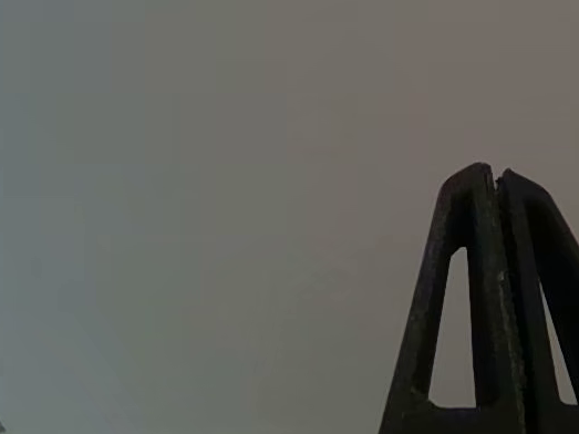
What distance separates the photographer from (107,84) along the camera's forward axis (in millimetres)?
573

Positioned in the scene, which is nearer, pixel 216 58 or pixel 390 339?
pixel 216 58

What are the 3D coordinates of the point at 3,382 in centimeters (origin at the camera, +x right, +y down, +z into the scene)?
(-30.6, 18.2, 85.7)

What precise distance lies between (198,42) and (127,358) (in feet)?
1.270

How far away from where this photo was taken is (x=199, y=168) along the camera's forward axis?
60.8 centimetres

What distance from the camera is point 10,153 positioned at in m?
0.635

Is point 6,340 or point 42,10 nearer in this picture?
point 42,10

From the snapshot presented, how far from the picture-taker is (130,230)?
0.669 m

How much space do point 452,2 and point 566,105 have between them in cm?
11.8

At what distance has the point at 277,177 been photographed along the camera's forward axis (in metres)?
0.600

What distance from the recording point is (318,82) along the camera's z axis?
1.760 ft

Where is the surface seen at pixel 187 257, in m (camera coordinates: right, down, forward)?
(-0.088, 0.037, 0.678)

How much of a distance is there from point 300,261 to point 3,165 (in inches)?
10.09

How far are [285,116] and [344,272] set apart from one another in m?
0.168

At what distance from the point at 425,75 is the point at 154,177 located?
24.5 centimetres

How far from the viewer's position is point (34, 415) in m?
0.893

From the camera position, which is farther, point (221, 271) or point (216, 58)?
point (221, 271)

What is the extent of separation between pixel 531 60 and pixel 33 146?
0.401m

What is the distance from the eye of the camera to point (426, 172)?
568mm

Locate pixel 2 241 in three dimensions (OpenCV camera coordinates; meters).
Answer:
(-0.252, 0.023, 0.706)

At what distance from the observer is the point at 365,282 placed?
0.659 m
